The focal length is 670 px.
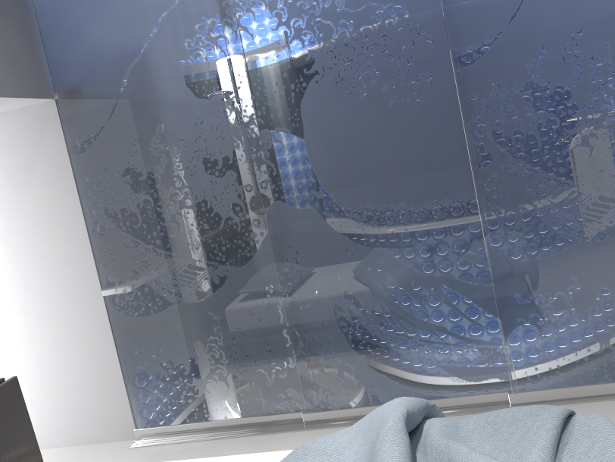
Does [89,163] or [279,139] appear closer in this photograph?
[279,139]

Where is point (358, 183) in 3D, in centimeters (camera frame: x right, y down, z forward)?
(25, -23, 336)

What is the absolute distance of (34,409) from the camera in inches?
159

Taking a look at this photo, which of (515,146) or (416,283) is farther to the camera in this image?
(416,283)

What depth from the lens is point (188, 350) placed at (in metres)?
3.73

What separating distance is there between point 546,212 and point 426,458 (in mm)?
1543

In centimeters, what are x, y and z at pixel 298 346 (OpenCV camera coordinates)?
(-5, 61, 358)

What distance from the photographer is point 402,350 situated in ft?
11.4

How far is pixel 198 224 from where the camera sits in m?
3.59

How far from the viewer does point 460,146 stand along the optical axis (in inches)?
127

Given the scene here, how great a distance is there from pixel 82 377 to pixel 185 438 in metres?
0.72

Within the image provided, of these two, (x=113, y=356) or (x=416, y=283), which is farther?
(x=113, y=356)

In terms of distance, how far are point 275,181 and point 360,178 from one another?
1.43 feet

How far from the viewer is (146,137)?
3.56m

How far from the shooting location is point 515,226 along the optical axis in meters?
3.22

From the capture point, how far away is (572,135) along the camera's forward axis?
10.2 ft

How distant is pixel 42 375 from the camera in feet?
13.0

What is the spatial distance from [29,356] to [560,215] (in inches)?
120

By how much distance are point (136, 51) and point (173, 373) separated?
1774mm

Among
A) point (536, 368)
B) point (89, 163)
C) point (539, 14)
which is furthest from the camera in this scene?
point (89, 163)

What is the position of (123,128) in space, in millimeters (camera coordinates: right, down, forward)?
(-993, -551, 3576)

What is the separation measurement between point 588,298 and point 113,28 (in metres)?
2.73

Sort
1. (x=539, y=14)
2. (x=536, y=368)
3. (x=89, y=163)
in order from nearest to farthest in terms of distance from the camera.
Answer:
(x=539, y=14), (x=536, y=368), (x=89, y=163)
